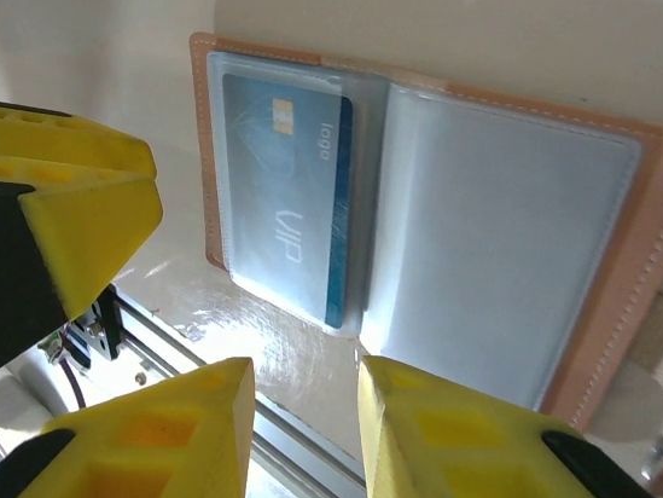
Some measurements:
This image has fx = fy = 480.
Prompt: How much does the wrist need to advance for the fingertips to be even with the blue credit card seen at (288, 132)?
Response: about 0.075 meters

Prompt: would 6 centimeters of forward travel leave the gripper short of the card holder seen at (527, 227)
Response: no

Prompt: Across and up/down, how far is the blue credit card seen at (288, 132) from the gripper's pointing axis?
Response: left: 0.006 meters, up: 0.027 meters

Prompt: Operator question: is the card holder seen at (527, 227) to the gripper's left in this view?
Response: no

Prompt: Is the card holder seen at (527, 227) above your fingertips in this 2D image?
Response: yes

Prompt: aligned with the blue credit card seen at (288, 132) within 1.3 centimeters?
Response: no

